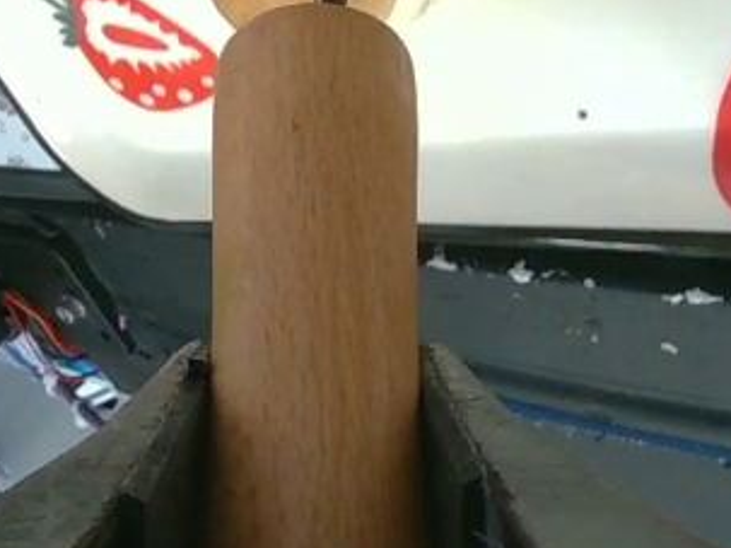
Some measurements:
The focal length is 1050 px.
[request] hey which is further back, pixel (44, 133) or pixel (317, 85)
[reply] Pixel (44, 133)
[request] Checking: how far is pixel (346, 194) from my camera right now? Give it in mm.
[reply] 130 millimetres
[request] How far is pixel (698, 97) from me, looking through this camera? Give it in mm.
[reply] 216 millimetres
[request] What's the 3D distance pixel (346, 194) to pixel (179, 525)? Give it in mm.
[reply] 44 millimetres
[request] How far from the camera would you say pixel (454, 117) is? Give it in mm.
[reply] 257 millimetres
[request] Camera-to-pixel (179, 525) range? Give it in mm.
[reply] 114 millimetres
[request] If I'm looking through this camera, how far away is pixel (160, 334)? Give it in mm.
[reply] 449 millimetres
